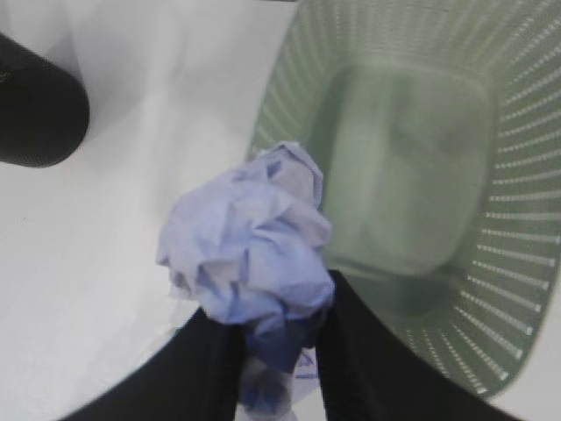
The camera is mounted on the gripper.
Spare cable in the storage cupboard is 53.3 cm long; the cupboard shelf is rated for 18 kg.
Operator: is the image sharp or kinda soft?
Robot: It's fairly soft and blurry, especially around the gripper fingers.
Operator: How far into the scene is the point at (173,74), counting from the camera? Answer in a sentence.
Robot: From where the picture was taken, the point at (173,74) is about 32.4 centimeters away.
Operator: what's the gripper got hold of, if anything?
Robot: a crumpled pale bluish-white tissue or cloth
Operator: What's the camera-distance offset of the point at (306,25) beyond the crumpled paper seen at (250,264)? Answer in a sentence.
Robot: The additional distance from the camera to the point at (306,25), beyond the crumpled paper seen at (250,264), is 14.3 centimeters.
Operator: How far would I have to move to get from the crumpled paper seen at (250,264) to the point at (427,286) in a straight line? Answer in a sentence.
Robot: The real-world distance between the crumpled paper seen at (250,264) and the point at (427,286) is approximately 22.7 centimeters.
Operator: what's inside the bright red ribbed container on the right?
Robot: The ribbed container is green, not red, and it looks empty.
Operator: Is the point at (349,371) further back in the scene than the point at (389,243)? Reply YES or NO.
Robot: NO.
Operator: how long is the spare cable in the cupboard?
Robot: 53.3 cm
